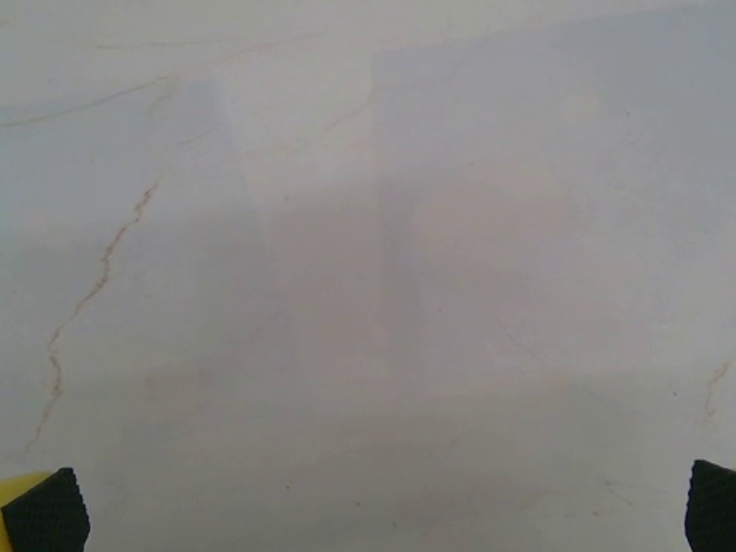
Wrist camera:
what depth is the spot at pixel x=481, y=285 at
7.4 inches
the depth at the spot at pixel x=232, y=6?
11.7 inches
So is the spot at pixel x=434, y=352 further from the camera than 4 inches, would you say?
Yes
